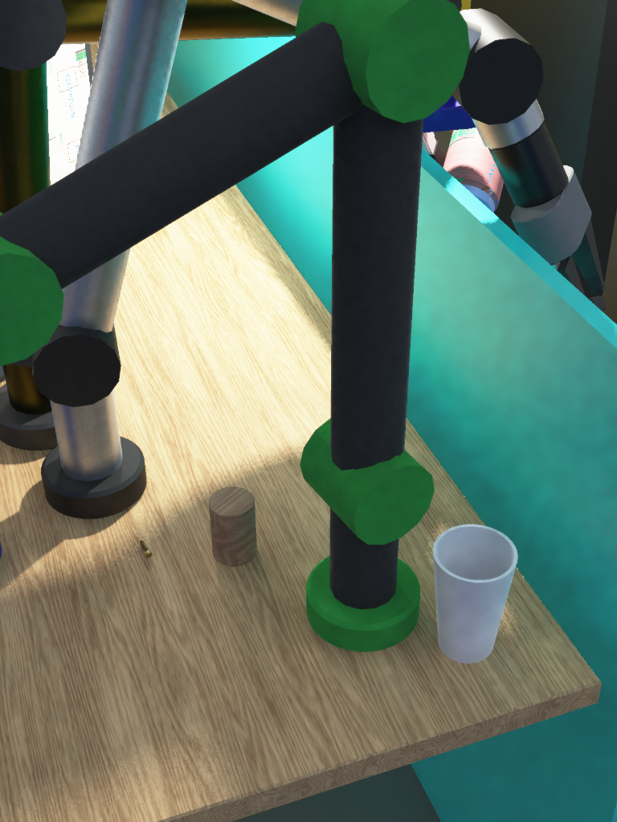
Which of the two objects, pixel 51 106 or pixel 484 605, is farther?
pixel 51 106

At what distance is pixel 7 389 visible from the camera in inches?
48.73

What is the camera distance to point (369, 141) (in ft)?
2.437

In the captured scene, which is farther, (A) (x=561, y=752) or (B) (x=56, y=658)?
(A) (x=561, y=752)

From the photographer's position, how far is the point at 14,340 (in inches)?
28.45

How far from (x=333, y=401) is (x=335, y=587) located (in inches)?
7.82

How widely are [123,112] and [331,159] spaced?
22.11 inches

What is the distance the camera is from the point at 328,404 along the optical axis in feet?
4.281

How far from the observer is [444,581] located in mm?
940

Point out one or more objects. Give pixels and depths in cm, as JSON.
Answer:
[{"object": "cup", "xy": [467, 599], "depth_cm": 93.7}]

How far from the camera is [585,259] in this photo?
1194 mm

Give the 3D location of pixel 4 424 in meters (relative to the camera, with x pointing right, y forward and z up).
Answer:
(-0.328, 1.227, -0.014)

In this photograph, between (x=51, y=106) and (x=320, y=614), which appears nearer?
(x=320, y=614)

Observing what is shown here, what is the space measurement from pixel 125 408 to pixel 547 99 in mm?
1080

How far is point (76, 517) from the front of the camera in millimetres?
1146

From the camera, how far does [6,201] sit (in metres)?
1.092

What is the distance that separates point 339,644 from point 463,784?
0.591 m

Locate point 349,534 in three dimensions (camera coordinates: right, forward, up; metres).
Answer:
(0.035, 0.952, -0.103)
